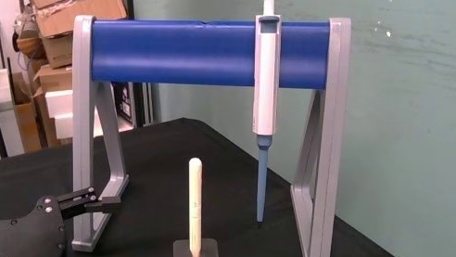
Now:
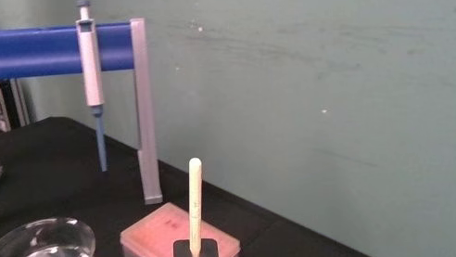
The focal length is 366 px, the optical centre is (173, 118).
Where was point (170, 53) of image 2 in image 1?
hidden
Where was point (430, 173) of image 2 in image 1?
out of view
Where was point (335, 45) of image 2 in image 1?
out of view
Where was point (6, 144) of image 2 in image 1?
[134, 146]
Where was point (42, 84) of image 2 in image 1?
hidden
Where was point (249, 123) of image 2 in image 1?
[443, 169]
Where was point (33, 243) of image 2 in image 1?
out of view
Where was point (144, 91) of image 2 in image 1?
[333, 122]
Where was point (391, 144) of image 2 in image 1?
out of view
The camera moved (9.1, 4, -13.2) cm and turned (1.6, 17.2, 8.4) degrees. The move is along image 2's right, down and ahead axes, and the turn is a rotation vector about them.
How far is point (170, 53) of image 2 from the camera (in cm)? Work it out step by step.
Match in image 1: hidden, so can't triangulate
Depth by eye ~ 98.1 cm
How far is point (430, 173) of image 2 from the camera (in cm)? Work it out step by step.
Match in image 1: out of view, so can't triangulate
Depth by eye ~ 62.3 cm
